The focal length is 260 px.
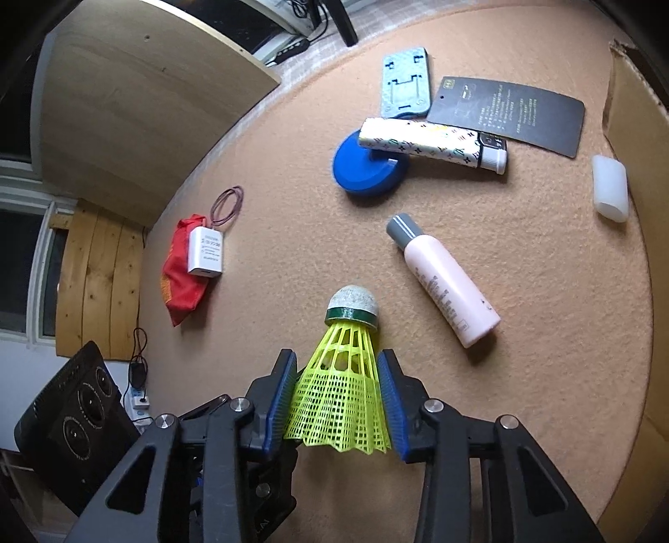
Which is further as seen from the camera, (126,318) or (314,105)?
(126,318)

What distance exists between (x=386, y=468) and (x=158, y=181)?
62.2 centimetres

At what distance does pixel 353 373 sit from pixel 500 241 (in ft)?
0.321

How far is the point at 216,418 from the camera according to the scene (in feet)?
0.222

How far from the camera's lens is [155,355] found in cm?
43.9

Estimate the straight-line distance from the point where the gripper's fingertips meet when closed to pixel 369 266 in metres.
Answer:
0.059

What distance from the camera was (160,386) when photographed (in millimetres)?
420

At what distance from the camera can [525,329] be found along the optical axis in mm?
100

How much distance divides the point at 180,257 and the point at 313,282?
0.187 m

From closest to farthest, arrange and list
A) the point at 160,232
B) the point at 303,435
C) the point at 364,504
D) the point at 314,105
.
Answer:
the point at 303,435 < the point at 364,504 < the point at 314,105 < the point at 160,232

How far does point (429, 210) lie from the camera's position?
137mm

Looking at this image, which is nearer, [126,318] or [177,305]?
[177,305]

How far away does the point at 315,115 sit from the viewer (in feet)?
0.678

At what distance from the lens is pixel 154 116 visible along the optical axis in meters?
0.272

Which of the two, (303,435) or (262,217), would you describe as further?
(262,217)

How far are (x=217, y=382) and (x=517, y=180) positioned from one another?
32.7cm

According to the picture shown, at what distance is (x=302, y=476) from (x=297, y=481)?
10 millimetres

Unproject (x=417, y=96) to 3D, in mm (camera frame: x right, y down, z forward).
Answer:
(57, -137, 139)

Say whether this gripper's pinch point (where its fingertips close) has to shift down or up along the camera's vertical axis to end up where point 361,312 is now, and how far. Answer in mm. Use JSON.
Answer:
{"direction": "up", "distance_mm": 24}

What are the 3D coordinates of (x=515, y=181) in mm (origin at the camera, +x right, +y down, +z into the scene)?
(97, -57, 106)

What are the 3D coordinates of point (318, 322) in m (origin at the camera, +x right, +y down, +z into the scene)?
(-0.013, 0.024, 0.176)

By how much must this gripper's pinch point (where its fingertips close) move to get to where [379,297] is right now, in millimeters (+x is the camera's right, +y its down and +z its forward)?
(23, -31, 21)

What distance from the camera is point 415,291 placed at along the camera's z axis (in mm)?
138

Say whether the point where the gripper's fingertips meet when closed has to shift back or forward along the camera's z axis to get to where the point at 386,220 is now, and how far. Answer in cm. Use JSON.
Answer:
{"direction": "forward", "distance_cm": 2.3}

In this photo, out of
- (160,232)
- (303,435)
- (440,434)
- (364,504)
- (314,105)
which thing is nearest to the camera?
(440,434)

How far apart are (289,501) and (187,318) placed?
0.315 m

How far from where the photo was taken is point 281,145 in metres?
0.230
